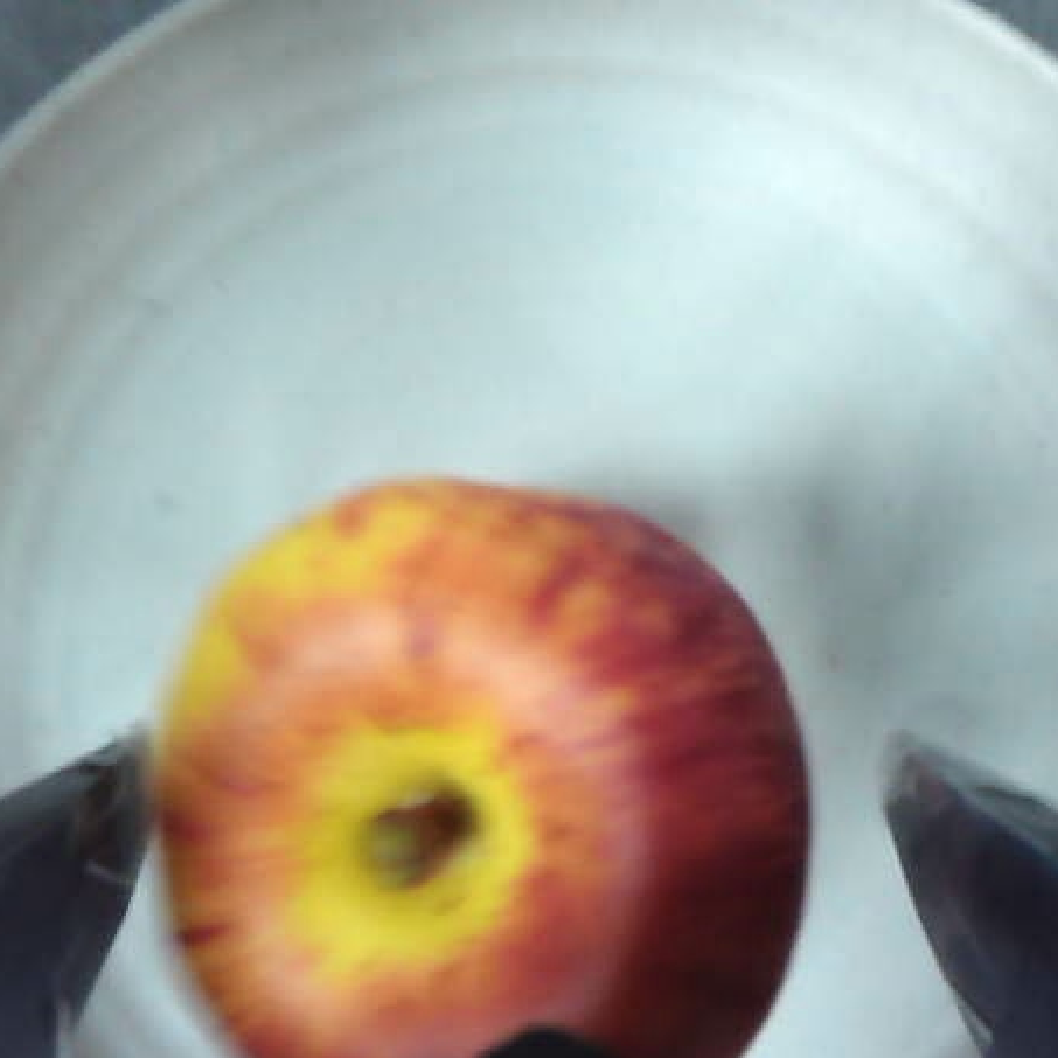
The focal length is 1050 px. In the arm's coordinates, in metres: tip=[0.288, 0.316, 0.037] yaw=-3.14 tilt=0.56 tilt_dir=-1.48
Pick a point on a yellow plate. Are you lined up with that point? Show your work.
Yellow plate: pixel (465, 281)
Going straight down, the gripper lands at: (526, 760)
Offset right in the image ≈ -0.012 m
Offset up in the image ≈ 0.076 m
Image right, in the arm's axes = (cos(yaw), sin(yaw)) = (cos(-3.14), sin(-3.14)) = (-1.000, -0.002)
Image up, in the arm's axes = (-sin(yaw), cos(yaw)) = (0.002, -1.000)
Move = offset right * image right + offset up * image up = -0.012 * (-1.000, -0.002) + 0.076 * (0.002, -1.000) = (0.012, -0.076) m
New position = tip + move = (0.288, 0.316) + (0.012, -0.076) = (0.300, 0.240) m
Length of the move = sqrt(0.012^2 + (-0.076)^2) = 0.077 m
Lined up (within 0.02 m)? 0.077 >= 0.02, so no
